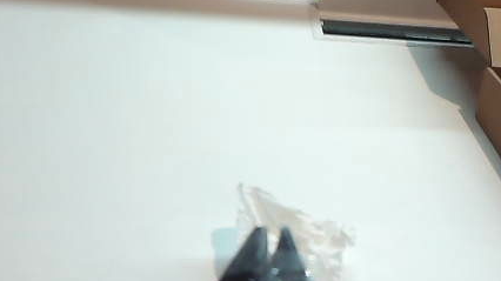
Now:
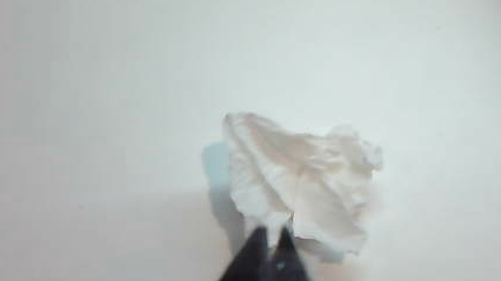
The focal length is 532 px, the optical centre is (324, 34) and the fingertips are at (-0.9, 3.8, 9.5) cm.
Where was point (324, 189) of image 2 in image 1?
[308, 251]
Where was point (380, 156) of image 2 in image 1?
[354, 233]
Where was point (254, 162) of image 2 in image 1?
[255, 222]
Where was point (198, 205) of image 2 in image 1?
[204, 268]
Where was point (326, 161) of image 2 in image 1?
[311, 232]
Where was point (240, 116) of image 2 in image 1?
[248, 188]
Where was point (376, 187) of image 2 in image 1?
[349, 268]
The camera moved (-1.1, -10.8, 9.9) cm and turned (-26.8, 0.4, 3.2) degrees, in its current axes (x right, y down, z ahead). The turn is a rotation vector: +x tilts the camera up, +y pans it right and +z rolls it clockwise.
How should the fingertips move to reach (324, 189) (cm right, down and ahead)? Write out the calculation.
Same point in image 1: (308, 251)
Lens distortion: small
Corrected for the turn = (308, 251) rotated by (26.8, -0.4, -3.2) degrees = (310, -8)
Disparity in y = -8 - 189 = -197 px
Pixels from centre = -8 - 34 = -42 px
Depth = (focal length × move down - pixels from centre × move ahead) / disparity = (532 × (-10.8) - (-42) × 9.9) / (-197) = (-5745.6 - (-415.8)) / (-197) = -5329.8 / (-197) = 27.1 cm
Right of the camera = (x - centre x) × depth / focal length = (324 - 324) × 27.1 / 532 = 0.0 cm
Down from the camera = (y - centre y) × depth / focal length = (189 - 34) × 27.1 / 532 = 7.9 cm
From the fingertips = (right, down, depth) - fingertips = (0.0, 7.9, 27.1) - (-0.9, 3.8, 9.5) = (0.9, 4.1, 17.6) cm
Between the fingers? no
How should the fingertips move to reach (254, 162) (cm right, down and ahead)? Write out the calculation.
Same point in image 1: (255, 222)
Lens distortion: small
Corrected for the turn = (255, 222) rotated by (26.8, -0.4, -3.2) degrees = (258, -31)
Disparity in y = -31 - 162 = -193 px
Pixels from centre = -31 - 34 = -65 px
Depth = (focal length × move down - pixels from centre × move ahead) / disparity = (532 × (-10.8) - (-65) × 9.9) / (-193) = (-5745.6 - (-643.5)) / (-193) = -5102.1 / (-193) = 26.4 cm
Right of the camera = (x - centre x) × depth / focal length = (254 - 324) × 26.4 / 532 = -3.5 cm
Down from the camera = (y - centre y) × depth / focal length = (162 - 34) × 26.4 / 532 = 6.4 cm
From the fingertips = (right, down, depth) - fingertips = (-3.5, 6.4, 26.4) - (-0.9, 3.8, 9.5) = (-2.6, 2.6, 16.9) cm
Between the fingers? no
